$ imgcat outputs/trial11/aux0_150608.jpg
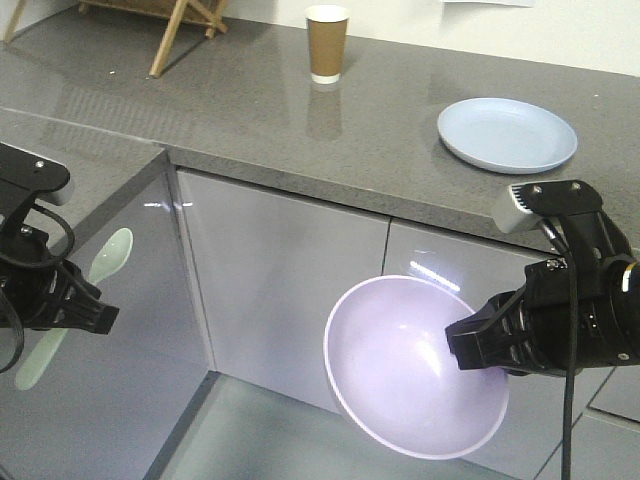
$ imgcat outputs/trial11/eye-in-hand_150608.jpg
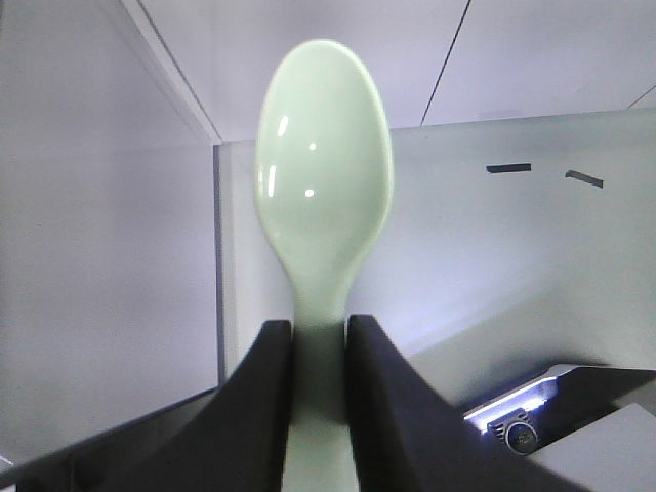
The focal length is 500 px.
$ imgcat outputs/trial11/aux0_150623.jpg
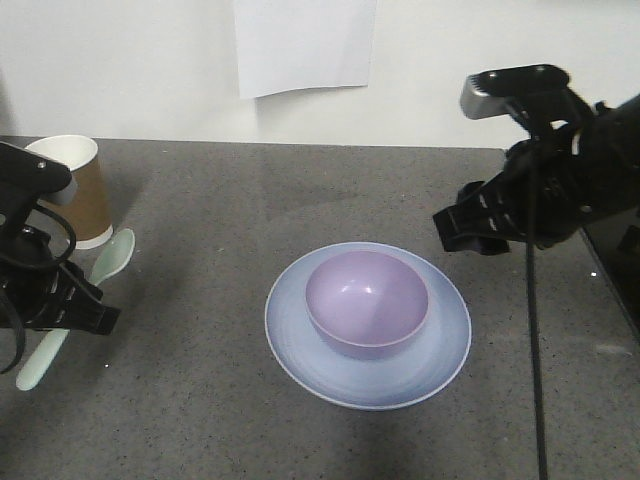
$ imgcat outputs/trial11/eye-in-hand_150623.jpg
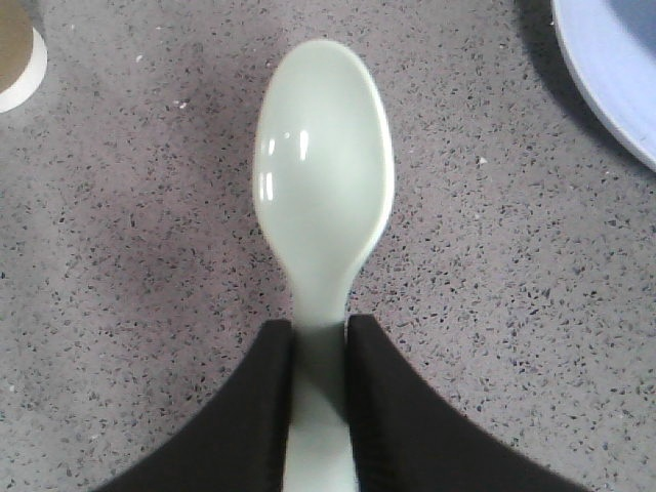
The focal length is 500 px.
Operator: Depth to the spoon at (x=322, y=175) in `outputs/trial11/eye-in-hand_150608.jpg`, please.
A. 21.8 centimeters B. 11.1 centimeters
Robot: B
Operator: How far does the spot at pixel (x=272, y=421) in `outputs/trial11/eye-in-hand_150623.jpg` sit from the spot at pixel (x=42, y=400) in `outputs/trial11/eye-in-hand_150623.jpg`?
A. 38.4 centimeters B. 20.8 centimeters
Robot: B
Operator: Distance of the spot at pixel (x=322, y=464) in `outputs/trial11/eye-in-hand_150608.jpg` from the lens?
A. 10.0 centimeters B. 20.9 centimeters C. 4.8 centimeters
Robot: A
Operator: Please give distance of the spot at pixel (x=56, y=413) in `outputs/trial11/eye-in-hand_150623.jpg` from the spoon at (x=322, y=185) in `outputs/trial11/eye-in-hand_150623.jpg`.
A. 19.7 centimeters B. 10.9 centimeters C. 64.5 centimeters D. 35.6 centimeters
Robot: A
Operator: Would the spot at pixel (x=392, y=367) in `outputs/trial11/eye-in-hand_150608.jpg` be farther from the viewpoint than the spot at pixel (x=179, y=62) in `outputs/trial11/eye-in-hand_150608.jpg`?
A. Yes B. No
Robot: B
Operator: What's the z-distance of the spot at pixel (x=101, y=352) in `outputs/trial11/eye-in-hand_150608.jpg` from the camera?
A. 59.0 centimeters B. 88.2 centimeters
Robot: B
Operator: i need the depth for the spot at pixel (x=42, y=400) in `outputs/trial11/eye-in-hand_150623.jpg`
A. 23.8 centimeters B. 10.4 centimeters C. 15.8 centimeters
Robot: A
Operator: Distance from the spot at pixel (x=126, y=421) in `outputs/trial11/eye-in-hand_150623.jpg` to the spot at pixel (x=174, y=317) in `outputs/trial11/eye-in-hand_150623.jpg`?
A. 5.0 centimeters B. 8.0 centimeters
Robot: A
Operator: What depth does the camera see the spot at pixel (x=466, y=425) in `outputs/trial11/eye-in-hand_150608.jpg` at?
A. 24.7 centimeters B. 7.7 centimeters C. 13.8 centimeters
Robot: B
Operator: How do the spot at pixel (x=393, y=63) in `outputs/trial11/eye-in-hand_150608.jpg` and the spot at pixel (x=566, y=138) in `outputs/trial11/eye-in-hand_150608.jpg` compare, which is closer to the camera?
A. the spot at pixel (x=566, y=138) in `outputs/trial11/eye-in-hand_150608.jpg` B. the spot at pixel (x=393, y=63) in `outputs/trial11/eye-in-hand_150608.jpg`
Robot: B
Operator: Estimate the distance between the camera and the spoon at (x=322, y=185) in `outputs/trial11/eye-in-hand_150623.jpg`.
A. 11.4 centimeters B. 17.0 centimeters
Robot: A
